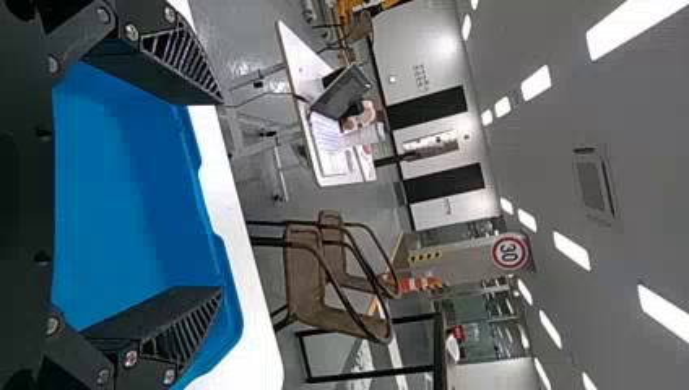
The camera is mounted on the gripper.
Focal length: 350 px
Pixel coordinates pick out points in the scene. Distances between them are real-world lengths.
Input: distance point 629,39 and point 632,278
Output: Roughly 7.8 feet
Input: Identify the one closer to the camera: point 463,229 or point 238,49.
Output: Point 238,49
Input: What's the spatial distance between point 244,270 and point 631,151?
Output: Roughly 12.1 feet
